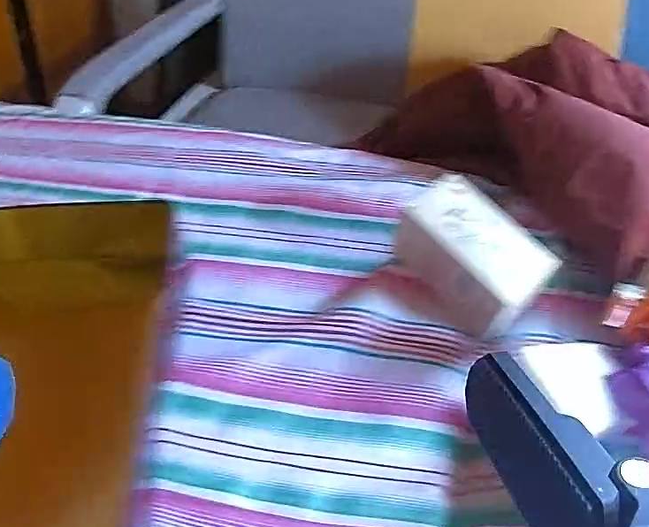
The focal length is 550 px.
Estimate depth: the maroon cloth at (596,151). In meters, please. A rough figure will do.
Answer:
Approximately 0.37 m.
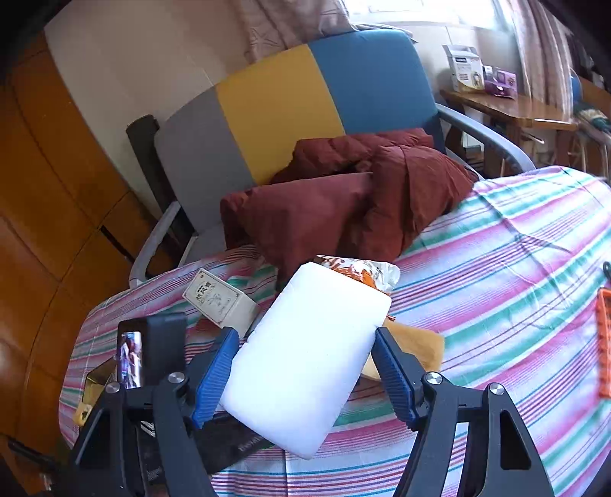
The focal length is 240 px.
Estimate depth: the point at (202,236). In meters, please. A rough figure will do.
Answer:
Approximately 0.98 m.
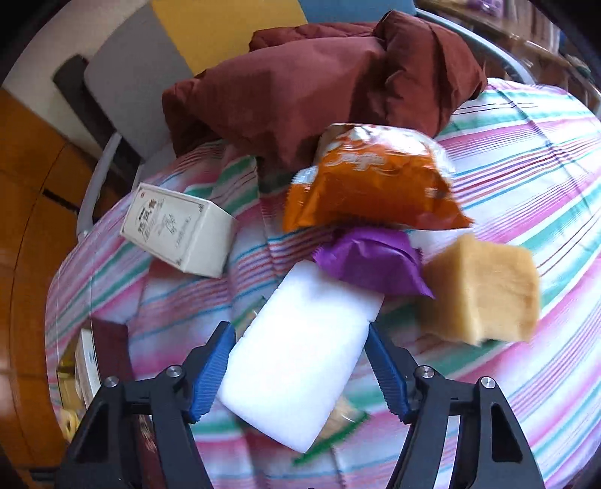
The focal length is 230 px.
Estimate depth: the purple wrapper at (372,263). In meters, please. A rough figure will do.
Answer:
Approximately 0.12 m.
